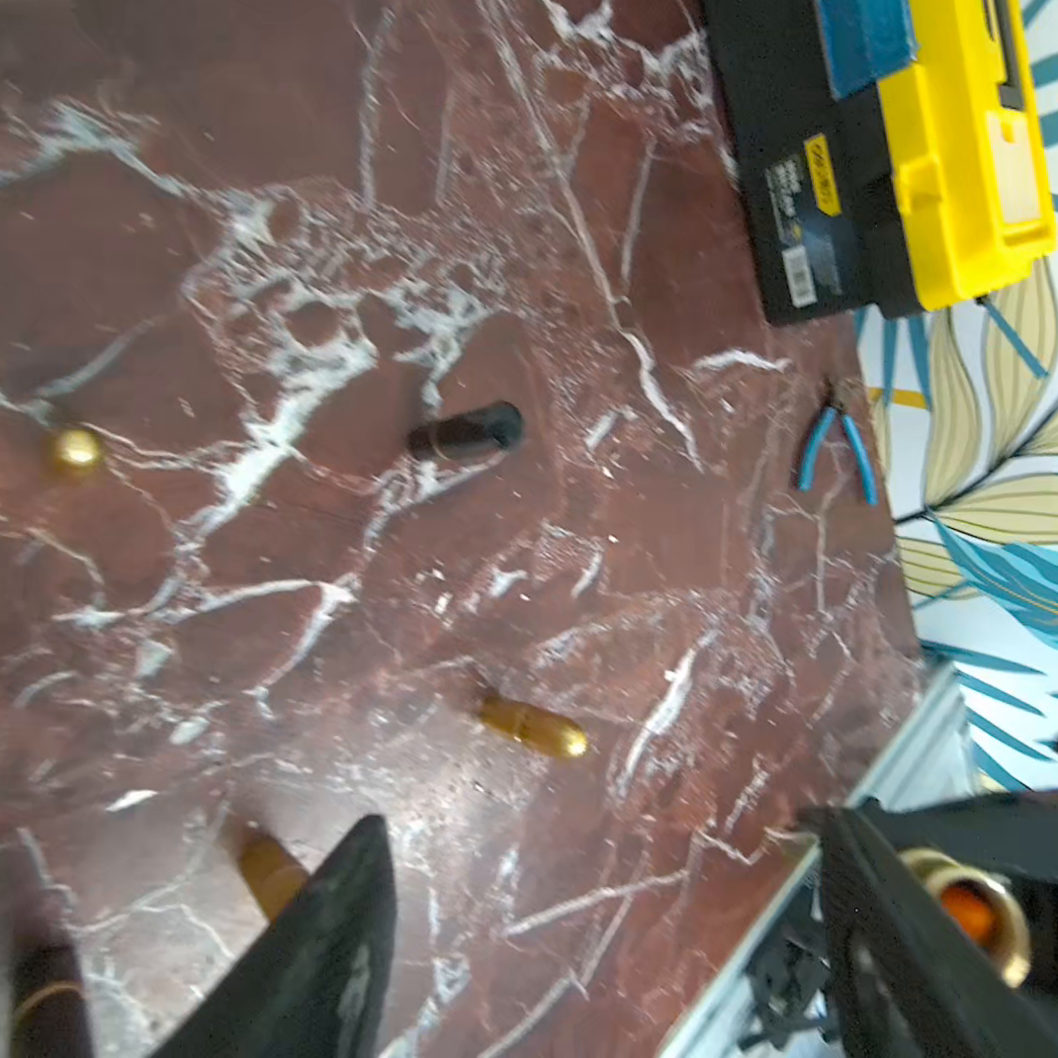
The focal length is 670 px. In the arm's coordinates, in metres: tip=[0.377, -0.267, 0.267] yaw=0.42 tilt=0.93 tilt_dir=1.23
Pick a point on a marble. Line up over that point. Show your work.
Marble: pixel (243, 170)
Going straight down, the gripper lands at: (202, 664)
Gap right in the image ≈ -0.002 m
Gap up in the image ≈ 0.204 m
Image right, in the arm's axes = (cos(yaw), sin(yaw)) = (cos(0.42), sin(0.42)) = (0.913, 0.408)
Image up, in the arm's axes = (-sin(yaw), cos(yaw)) = (-0.408, 0.913)
Move = gap right × image right + gap up × image up = -0.002 × (0.913, 0.408) + 0.204 × (-0.408, 0.913) = (-0.085, 0.185) m
New position = tip + move = (0.377, -0.267) + (-0.085, 0.185) = (0.292, -0.082) m
Length of the move = √((-0.085)² + 0.185²) = 0.204 m
Lined up before moving (within 0.02 m)? 0.204 ≥ 0.02, so no
